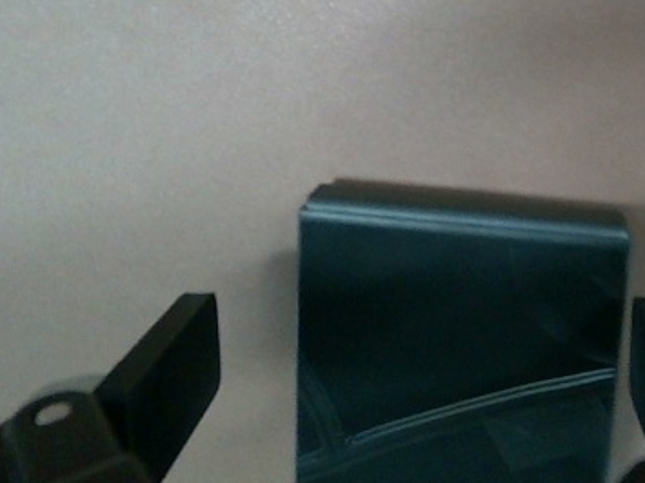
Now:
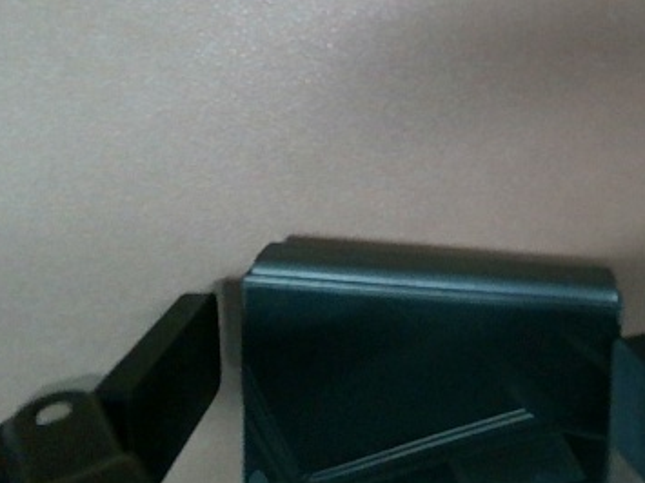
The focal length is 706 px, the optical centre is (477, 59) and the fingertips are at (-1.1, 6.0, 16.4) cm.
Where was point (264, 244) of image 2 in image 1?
[313, 186]
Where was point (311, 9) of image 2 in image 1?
out of view
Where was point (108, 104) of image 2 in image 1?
[162, 68]
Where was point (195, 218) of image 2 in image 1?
[241, 168]
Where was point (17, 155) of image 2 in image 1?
[84, 114]
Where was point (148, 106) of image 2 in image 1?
[197, 68]
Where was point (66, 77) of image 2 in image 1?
[124, 45]
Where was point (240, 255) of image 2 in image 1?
[283, 200]
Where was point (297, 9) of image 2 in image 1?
out of view
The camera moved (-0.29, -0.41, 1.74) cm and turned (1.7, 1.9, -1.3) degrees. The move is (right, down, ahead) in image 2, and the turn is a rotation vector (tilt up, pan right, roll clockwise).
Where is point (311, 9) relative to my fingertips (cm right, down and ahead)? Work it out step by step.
In image 1: out of view, so can't triangulate
Depth by eye ≈ 14.4 cm
Right of the camera = (x - centre x) · depth / focal length = (311 - 477) · 14.4 / 706 = -3.4 cm
Down from the camera = (y - centre y) · depth / focal length = (9 - 59) · 14.4 / 706 = -1.0 cm
Offset = (right, down, depth) - fingertips = (-3.4, -1.0, 14.4) - (-1.1, 6.0, 16.4) = (-2.3, -7.0, -2.0) cm
Would the fingertips close on that exact spot? no
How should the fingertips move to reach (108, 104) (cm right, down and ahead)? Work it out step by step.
In image 1: (162, 68)
Lens distortion: small
Corrected for the turn = (162, 68) rotated by (-1.7, -1.9, 1.3) degrees = (133, 82)
Disparity in x = 133 - 108 = 25 px
Pixels from centre = 133 - 477 = -344 px
Depth = (focal length · move right - pixels from centre · move ahead) / disparity = (706 · (-0.29) - (-344) · 1.74) / 25 = (-204.74 - (-598.56)) / 25 = 393.82 / 25 = 15.8 cm
Right of the camera = (x - centre x) · depth / focal length = (108 - 477) · 15.8 / 706 = -8.3 cm
Down from the camera = (y - centre y) · depth / focal length = (104 - 59) · 15.8 / 706 = 1.0 cm
Offset = (right, down, depth) - fingertips = (-8.3, 1.0, 15.8) - (-1.1, 6.0, 16.4) = (-7.2, -5.0, -0.6) cm
Would the fingertips close on that exact spot? no
